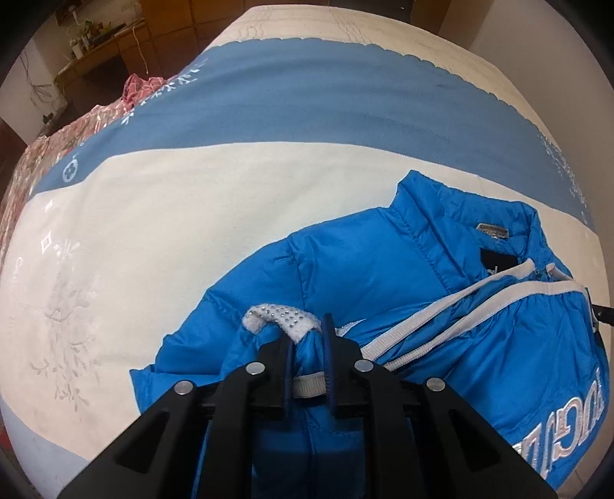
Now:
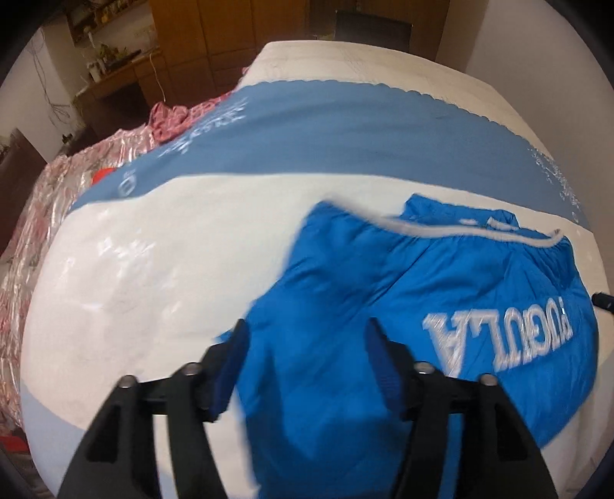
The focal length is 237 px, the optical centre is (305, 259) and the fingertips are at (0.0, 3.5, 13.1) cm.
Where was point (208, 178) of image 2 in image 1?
[143, 155]
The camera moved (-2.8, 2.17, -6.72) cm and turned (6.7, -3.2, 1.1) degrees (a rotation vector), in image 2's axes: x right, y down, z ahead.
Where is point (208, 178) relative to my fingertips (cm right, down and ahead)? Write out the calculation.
In image 1: (143, 155)
Lens distortion: too large to triangulate
Depth: about 26.0 cm
Right of the camera: about -11.9 cm
Down from the camera: about -9.9 cm
From the fingertips = (right, down, depth) - fingertips = (-11.9, -9.9, 26.0) - (0.0, 3.5, 13.1) = (-11.9, -13.4, 12.9) cm
Is that point where the fingertips would close? no
